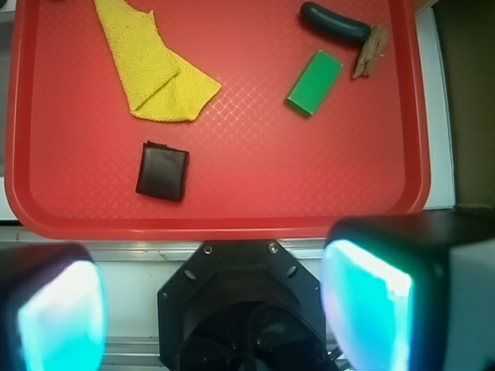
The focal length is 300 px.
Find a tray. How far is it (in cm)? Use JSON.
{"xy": [304, 196], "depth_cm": 28.8}
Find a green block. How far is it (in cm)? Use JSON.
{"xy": [314, 82], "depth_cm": 28.7}
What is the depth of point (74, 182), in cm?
28.6
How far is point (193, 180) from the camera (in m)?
0.288
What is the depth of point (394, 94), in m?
0.297
